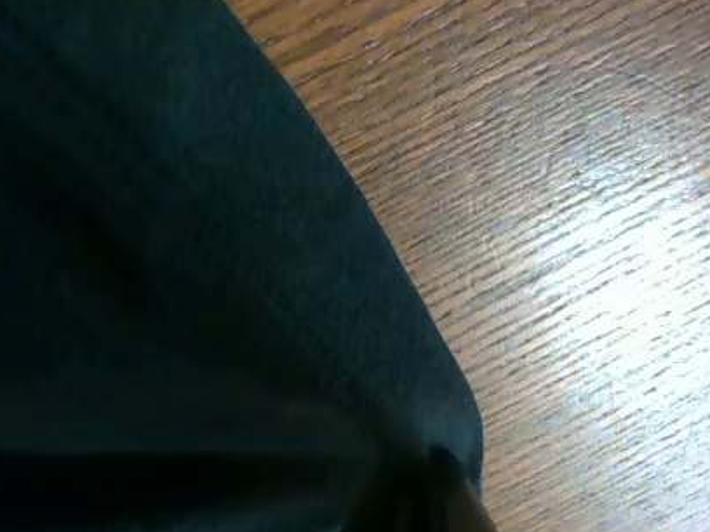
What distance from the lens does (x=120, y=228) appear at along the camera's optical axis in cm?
8.3

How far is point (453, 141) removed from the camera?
85 mm

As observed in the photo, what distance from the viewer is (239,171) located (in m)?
0.081

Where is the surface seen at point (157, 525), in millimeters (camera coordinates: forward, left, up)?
(101, 34, -45)

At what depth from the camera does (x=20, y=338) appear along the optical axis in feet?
0.287

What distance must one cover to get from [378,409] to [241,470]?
26mm

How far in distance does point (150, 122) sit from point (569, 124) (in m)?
0.061

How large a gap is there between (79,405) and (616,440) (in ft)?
0.325

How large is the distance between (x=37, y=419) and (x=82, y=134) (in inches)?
1.78

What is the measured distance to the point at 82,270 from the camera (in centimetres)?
8.5

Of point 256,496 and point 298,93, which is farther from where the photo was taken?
point 256,496

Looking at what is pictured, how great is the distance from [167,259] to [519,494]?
3.22 inches

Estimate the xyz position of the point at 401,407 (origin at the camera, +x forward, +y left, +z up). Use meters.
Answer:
(0.098, -0.008, -0.025)

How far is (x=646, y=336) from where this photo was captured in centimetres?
10.2

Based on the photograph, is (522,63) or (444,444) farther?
(444,444)

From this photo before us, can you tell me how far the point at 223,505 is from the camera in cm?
10.0

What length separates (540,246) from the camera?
93 millimetres

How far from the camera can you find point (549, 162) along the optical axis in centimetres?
8.8

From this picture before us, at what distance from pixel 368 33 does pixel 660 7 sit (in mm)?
45

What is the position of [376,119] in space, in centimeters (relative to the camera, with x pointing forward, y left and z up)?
(8.3, -0.3, 2.1)
